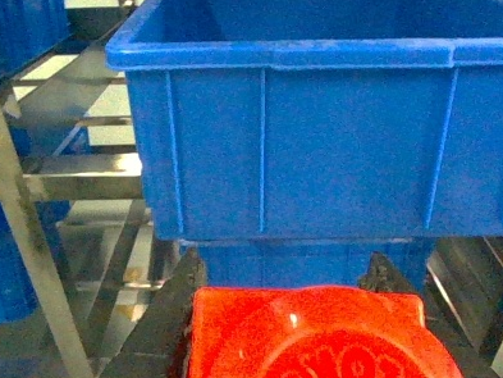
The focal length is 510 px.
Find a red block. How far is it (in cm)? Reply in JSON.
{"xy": [328, 369], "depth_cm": 6.0}
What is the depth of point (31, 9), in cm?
96.9
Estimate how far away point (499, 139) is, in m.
0.389
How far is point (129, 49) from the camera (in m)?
0.354
